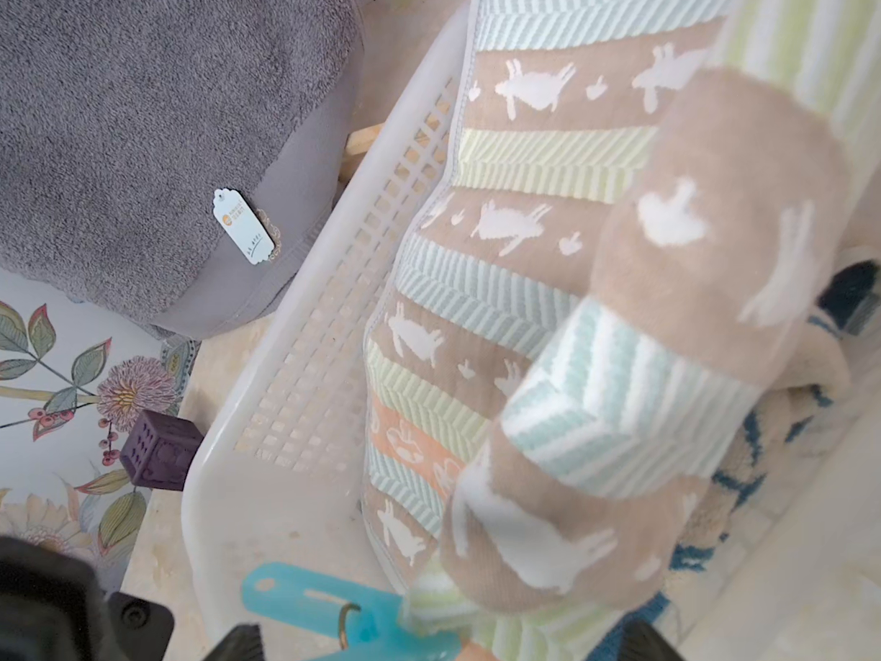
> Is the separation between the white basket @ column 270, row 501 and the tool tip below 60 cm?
yes
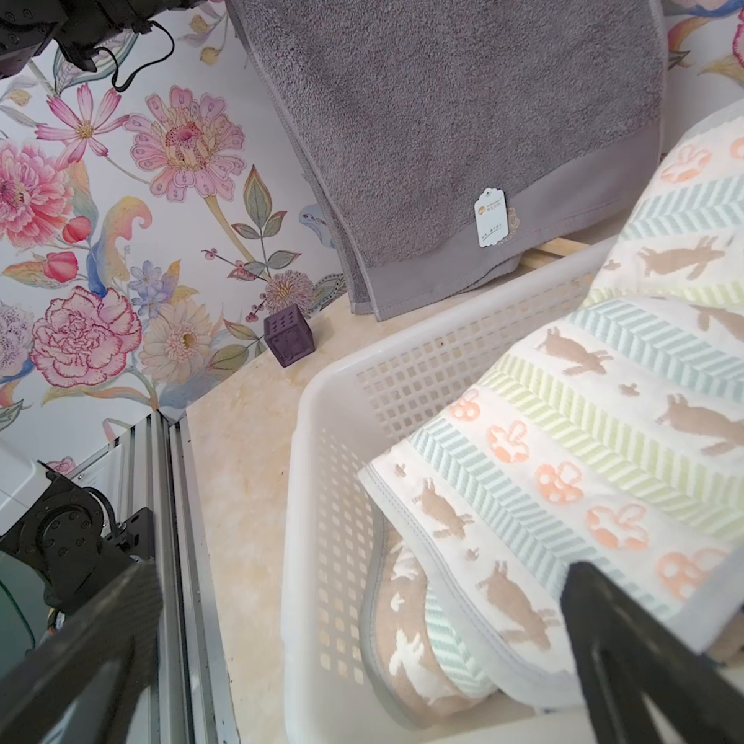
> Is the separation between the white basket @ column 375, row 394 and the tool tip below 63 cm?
yes
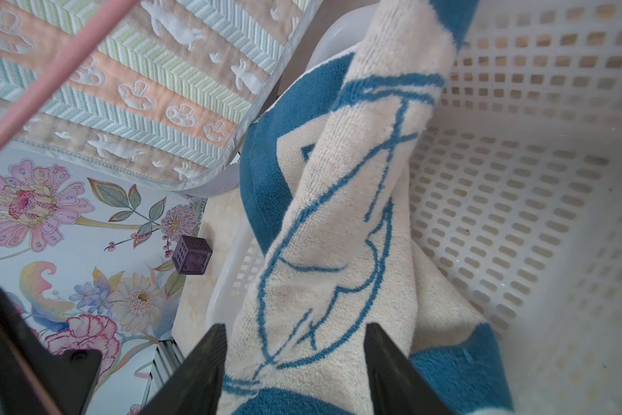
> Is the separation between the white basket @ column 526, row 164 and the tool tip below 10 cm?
no
